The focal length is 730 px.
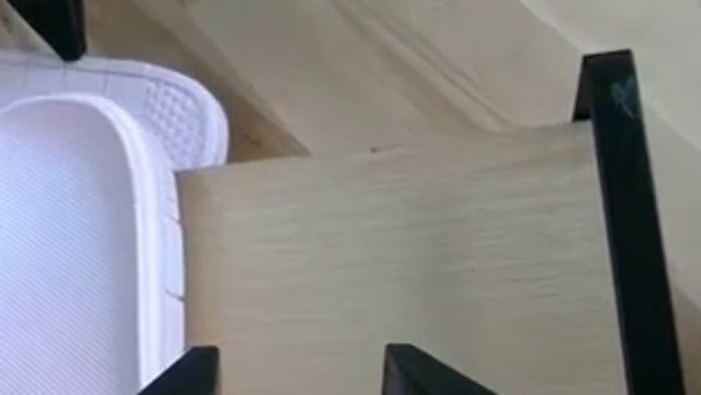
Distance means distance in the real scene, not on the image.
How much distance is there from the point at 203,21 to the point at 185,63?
0.03 meters

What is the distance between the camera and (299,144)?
411mm

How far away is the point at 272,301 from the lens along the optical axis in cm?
22.3

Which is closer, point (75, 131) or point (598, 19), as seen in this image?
point (75, 131)

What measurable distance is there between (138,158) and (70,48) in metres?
0.18

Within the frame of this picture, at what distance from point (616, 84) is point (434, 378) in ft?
0.40

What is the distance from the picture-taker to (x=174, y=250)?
21.8 centimetres

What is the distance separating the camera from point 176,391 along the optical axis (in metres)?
0.08

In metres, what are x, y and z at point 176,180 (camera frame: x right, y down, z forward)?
(-0.060, -0.006, 0.243)

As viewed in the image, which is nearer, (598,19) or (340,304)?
(340,304)

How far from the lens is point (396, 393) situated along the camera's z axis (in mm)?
98

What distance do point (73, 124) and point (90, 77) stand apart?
18.7 cm

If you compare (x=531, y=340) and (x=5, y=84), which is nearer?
(x=531, y=340)

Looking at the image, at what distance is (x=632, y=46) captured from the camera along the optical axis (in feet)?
1.29

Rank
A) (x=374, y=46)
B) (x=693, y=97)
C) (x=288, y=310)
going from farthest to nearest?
(x=374, y=46), (x=693, y=97), (x=288, y=310)

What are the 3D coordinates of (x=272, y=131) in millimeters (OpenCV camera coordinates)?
(-46, -38, 418)

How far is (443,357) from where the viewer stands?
208 mm

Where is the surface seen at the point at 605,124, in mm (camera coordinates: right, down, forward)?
(60, -17, 186)

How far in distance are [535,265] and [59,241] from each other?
0.457 ft

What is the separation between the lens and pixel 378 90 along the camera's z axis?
0.41m

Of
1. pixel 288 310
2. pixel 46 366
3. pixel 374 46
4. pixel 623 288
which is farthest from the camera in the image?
pixel 374 46

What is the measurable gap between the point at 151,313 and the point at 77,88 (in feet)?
0.76

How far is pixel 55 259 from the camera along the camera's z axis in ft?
0.69
